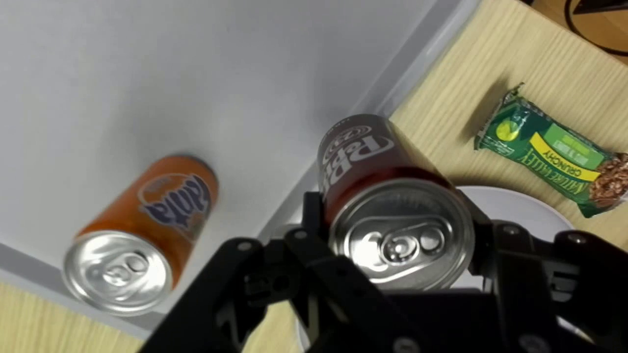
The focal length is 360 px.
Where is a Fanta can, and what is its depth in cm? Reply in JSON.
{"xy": [167, 206], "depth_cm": 20.3}
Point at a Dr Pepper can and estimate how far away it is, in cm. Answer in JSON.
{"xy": [360, 152], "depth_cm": 16.0}
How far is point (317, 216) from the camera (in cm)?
14.3
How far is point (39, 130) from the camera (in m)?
0.257
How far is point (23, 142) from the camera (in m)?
0.260
